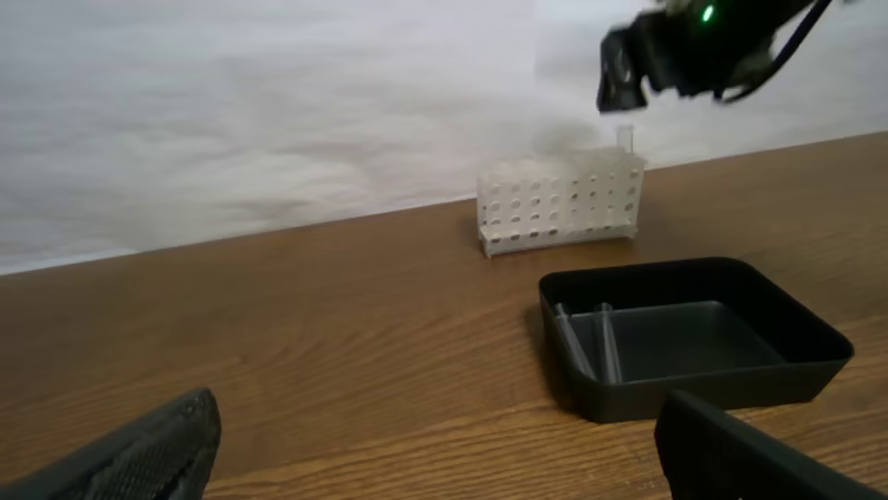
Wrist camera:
Looking at the image, how far left or right of the fingertips is the black tray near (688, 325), in cm? Round it. Tell me briefly. Maybe 21 cm to the right.
I need the approach-axis distance from the fingertips to the black tray. Measure in cm. Round it. Tell me briefly. Approx. 25 cm.
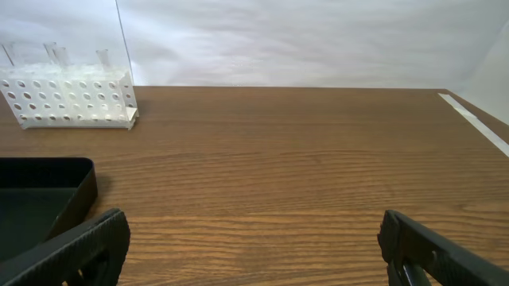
Looking at the image, how far left or right of the fingertips is the black tray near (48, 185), in cm? Round it. Tell me briefly. Maybe 27 cm to the left.
I need the approach-axis distance from the fingertips to the black tray. Measure in cm. Round it. Tell me briefly. Approx. 16 cm.
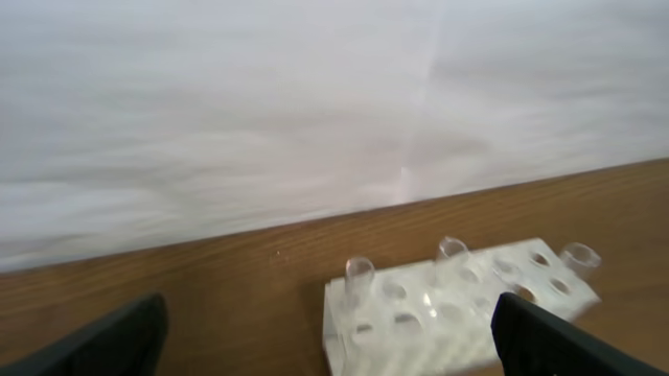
Looking at the image, how far left or right of the fingertips is the white perforated rack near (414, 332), in cm? Round it. Tell me briefly. Maybe 5 cm to the right.
I need the approach-axis distance from the fingertips to the test tube near (579, 257). Measure in cm. Round it. Tell me briefly. Approx. 23 cm.
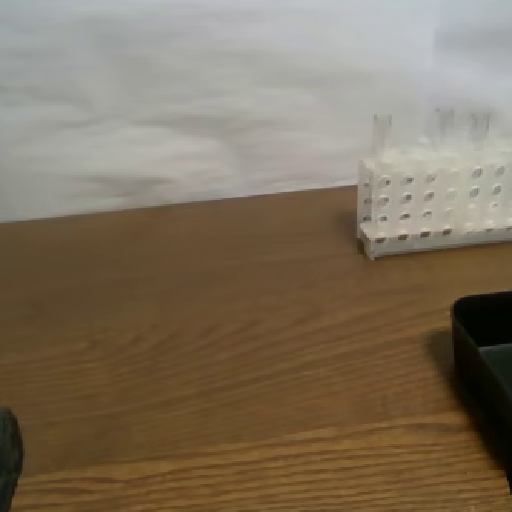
Looking at the image, how far left or right of the fingertips is the white perforated rack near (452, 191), in cm? Round it. Tell me briefly. Maybe 17 cm to the right.
I need the approach-axis distance from the fingertips to the white perforated rack. Measure in cm. Round it. Tell me briefly. Approx. 38 cm.
